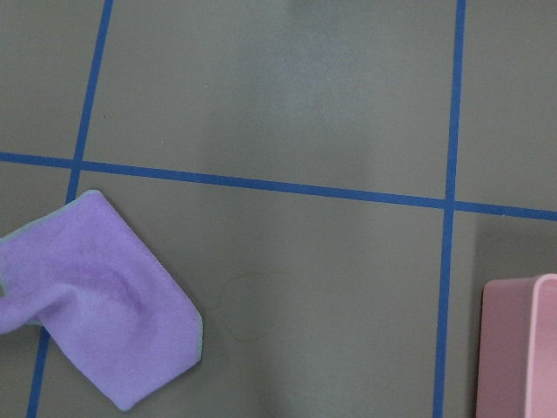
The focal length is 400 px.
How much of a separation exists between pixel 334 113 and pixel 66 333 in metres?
0.346

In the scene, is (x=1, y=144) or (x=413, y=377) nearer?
(x=413, y=377)

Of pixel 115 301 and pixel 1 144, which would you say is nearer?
pixel 115 301

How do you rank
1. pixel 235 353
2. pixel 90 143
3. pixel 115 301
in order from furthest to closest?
pixel 90 143, pixel 235 353, pixel 115 301

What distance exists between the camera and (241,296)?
0.415m

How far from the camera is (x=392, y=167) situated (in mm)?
430

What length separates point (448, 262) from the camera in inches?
16.37

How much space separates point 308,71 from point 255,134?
92 mm

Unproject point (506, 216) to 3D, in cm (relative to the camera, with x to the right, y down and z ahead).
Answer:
(23.8, 0.9, 42.1)

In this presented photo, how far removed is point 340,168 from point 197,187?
154 mm

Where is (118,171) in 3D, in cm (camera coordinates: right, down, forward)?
(-17.3, -3.8, 43.3)

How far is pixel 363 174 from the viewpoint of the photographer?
0.429 m

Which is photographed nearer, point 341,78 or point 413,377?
point 413,377

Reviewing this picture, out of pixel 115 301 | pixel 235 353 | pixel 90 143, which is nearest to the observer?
pixel 115 301

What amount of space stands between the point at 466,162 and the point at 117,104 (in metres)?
0.384

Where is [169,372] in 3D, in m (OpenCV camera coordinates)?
(-0.107, 0.160, 0.390)

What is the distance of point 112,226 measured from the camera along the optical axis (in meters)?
0.408

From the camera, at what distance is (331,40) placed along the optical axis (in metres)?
0.449

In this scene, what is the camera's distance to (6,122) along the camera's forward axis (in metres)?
0.443

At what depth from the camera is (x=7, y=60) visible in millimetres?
452

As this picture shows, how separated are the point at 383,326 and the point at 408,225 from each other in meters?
0.107

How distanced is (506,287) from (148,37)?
0.450 meters

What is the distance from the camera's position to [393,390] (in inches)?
15.76
